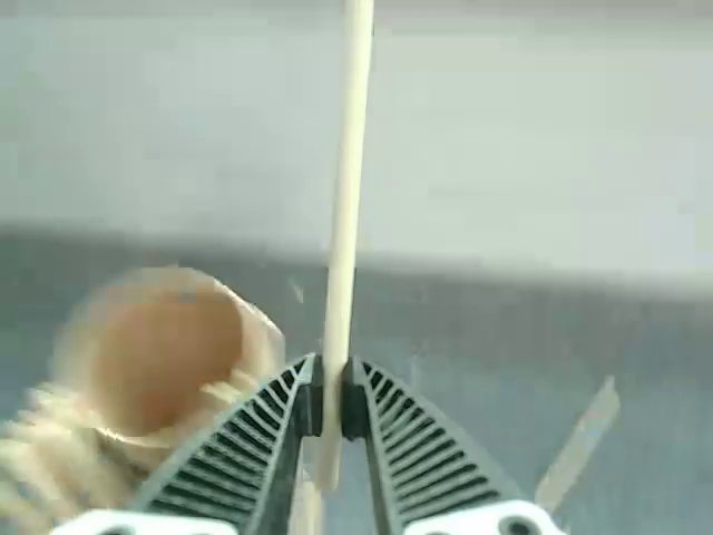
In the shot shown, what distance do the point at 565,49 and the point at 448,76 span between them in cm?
8.6

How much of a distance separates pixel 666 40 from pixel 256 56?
306 millimetres

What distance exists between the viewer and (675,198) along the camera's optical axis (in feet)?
1.426

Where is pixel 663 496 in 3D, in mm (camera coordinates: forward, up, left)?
(333, -151, -196)

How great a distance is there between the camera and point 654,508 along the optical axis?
1.072 feet

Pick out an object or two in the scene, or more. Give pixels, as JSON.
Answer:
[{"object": "paper cup", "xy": [156, 348]}]

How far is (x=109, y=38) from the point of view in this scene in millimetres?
418

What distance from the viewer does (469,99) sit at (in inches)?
15.85

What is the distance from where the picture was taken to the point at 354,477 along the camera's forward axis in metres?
0.344

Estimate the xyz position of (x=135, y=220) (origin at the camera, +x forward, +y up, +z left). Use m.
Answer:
(0.526, 0.050, 0.242)

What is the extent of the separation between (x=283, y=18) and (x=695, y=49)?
30.0cm

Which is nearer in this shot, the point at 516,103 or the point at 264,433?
the point at 264,433

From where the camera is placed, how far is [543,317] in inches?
17.31

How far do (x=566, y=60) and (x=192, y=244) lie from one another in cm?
37.8

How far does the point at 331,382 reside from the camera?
0.121 meters

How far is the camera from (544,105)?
399 millimetres

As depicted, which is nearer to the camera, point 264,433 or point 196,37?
point 264,433
